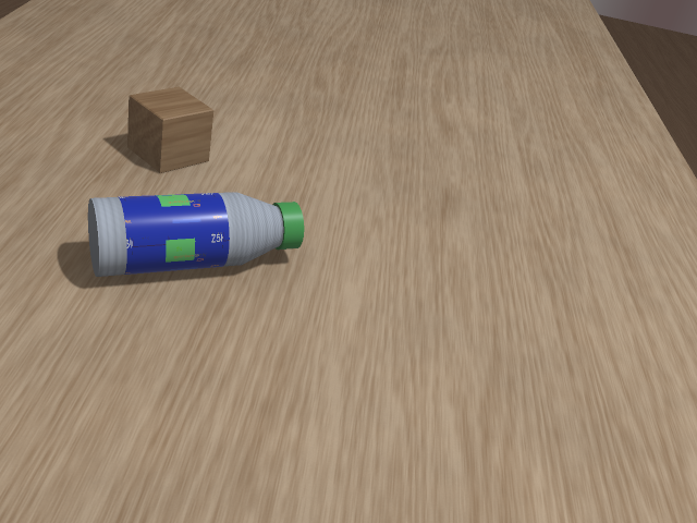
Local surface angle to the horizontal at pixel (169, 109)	0°
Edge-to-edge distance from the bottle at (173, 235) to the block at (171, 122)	87 millimetres
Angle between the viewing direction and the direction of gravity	56°
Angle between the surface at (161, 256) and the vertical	2°
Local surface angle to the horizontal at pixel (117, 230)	48°
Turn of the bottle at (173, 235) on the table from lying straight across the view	23°
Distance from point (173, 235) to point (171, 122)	135 millimetres
